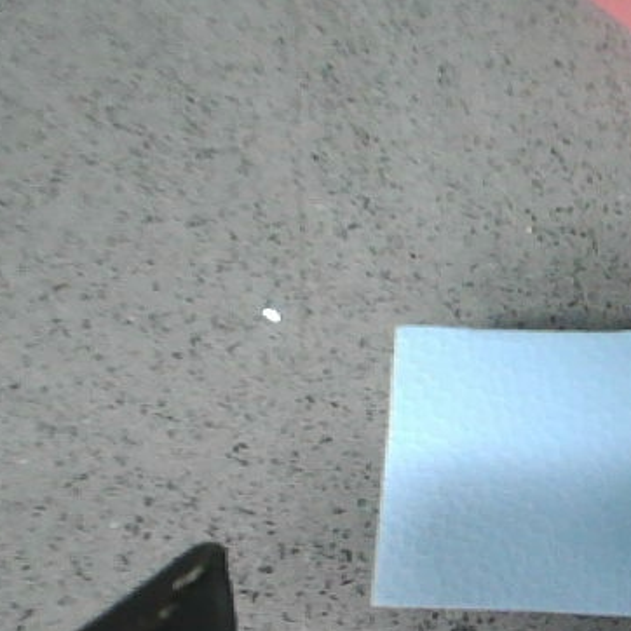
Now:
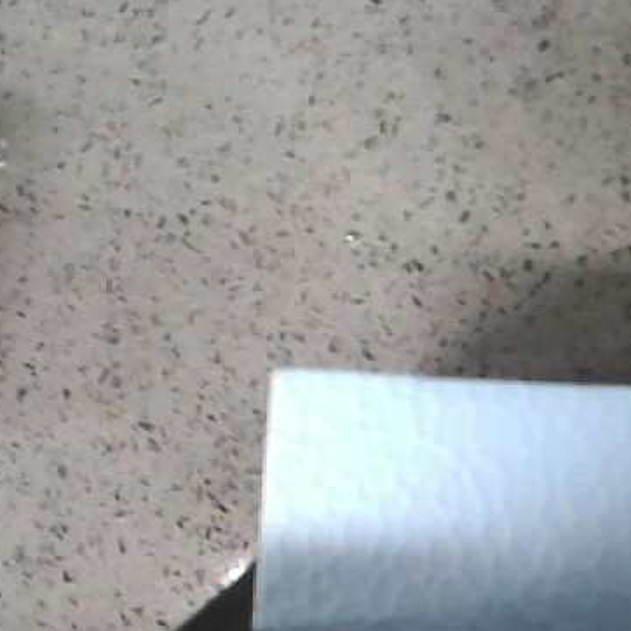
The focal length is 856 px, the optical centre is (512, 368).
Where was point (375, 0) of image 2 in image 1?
out of view
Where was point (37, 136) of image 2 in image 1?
out of view
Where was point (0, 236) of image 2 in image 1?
out of view
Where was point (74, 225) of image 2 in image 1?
out of view
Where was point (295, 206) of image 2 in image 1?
out of view
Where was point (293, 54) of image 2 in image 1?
out of view
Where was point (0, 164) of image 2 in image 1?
out of view
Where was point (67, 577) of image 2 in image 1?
out of view
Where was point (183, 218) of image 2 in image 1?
out of view
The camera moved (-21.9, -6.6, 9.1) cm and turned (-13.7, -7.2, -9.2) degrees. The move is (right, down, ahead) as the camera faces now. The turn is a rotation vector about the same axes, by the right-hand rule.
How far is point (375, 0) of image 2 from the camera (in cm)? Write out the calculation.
Same point in image 1: out of view, so can't triangulate
Depth by eye: about 18.3 cm
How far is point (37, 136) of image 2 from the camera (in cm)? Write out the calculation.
Same point in image 1: out of view, so can't triangulate
Depth by eye: about 19.1 cm
